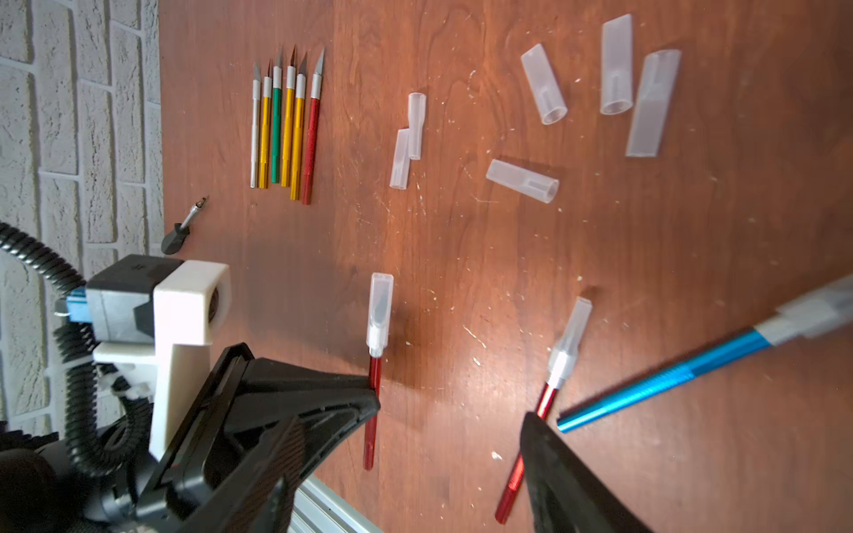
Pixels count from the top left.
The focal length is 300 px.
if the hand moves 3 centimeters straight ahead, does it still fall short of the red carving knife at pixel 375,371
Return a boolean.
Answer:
True
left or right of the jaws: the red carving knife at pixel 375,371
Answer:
Left
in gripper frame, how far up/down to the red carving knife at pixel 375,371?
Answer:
Down 5.0 centimeters
